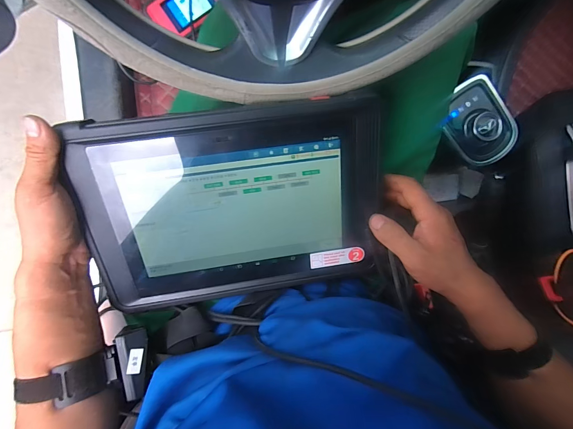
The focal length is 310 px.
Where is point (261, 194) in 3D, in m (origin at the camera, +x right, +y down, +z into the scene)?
(-0.026, -0.021, 0.316)

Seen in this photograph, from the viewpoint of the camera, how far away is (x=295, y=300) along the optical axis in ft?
1.174

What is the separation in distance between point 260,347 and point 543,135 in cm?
58.3

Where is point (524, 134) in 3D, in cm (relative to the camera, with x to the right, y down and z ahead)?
(40.3, -13.6, 51.8)

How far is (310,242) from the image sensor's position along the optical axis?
1.134 feet

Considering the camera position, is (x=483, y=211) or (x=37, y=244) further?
(x=483, y=211)

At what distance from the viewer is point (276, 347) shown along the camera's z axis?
0.939 ft

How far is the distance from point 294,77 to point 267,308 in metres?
0.248

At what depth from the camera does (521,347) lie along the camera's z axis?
0.299m

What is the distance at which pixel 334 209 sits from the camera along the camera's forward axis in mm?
332

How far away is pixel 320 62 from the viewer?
0.294m

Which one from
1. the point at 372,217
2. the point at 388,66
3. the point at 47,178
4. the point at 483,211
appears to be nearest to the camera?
the point at 47,178

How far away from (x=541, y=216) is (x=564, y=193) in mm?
77

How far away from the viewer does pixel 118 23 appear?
0.225 m

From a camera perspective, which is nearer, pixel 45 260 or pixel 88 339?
pixel 45 260

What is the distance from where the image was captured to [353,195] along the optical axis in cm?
33.2

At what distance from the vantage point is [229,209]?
1.038 ft

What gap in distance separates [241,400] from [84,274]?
20.3cm

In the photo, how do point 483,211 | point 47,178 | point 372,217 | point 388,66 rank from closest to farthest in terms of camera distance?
point 47,178, point 388,66, point 372,217, point 483,211

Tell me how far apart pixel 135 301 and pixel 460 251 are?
35.1cm

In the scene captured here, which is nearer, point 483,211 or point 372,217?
point 372,217

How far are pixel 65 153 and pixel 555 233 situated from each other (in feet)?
2.469

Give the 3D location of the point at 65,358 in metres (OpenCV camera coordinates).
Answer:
(-0.203, 0.132, 0.279)
